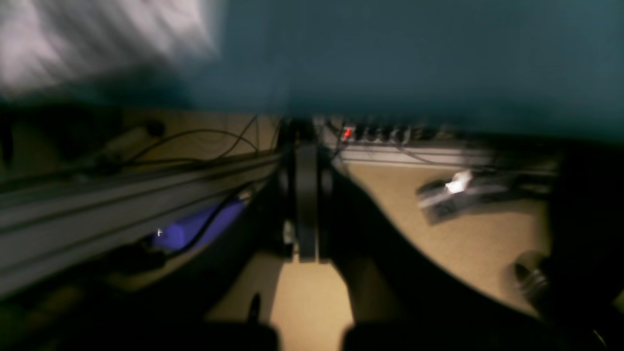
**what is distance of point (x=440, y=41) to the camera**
15.2 centimetres.

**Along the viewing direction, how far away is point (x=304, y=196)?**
9.3 centimetres.

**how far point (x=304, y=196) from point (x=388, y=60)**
11.4 centimetres.

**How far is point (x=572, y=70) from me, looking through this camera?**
14.0 centimetres.

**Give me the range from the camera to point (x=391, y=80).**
16.4 centimetres.

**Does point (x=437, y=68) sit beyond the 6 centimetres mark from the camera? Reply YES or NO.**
YES.

